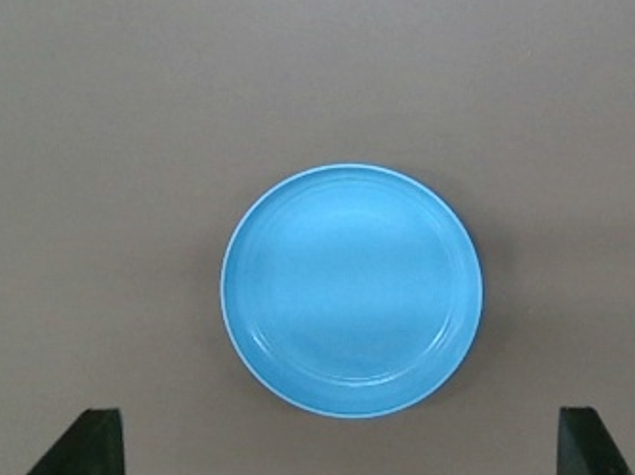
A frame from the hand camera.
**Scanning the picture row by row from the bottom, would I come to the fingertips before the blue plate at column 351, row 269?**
yes

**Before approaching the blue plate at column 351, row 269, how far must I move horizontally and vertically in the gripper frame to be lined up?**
1.9 cm to the left and 7.1 cm down

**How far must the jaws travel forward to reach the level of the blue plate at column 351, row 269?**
40.6 cm

